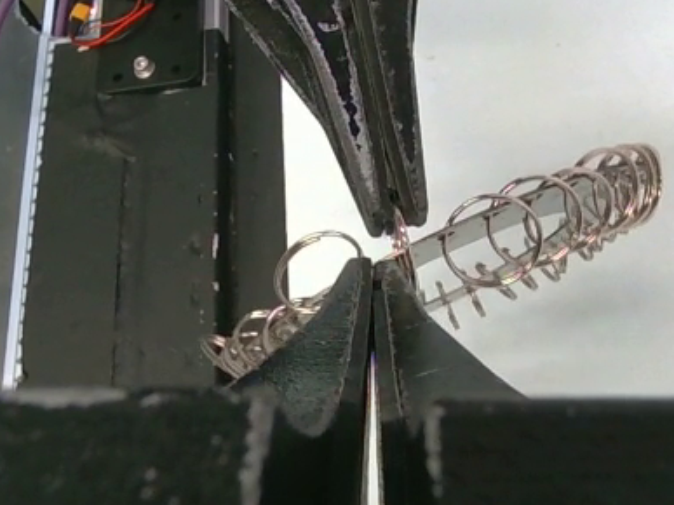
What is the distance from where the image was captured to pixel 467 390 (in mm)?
80

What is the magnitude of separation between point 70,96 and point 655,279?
377mm

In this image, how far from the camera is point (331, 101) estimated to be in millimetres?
133

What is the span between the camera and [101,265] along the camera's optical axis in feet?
1.359

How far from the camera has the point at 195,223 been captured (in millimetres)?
411

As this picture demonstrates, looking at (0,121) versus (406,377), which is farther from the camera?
(0,121)

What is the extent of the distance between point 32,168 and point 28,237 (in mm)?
46

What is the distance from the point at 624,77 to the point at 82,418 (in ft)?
1.356

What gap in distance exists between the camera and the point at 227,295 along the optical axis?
0.401 metres

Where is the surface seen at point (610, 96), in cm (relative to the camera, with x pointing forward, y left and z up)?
(38.7, -16.2, 9.2)

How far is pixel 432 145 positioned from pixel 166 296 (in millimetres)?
179

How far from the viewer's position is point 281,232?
40.6 centimetres

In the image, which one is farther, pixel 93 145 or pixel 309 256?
pixel 93 145

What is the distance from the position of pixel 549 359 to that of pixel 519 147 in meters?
0.122

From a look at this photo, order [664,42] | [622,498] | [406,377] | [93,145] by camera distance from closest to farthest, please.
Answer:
[622,498], [406,377], [664,42], [93,145]

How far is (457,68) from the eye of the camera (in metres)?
0.411

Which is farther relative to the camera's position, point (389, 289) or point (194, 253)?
point (194, 253)

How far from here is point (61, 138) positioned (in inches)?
17.46

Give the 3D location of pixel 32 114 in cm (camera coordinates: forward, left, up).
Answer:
(45.4, 20.1, 9.2)

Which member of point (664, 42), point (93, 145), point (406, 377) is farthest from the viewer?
point (93, 145)

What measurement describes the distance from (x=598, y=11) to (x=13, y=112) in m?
0.385

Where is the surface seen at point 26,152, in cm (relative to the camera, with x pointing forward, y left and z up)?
(44.7, 20.0, 6.5)

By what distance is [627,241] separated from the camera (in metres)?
0.364
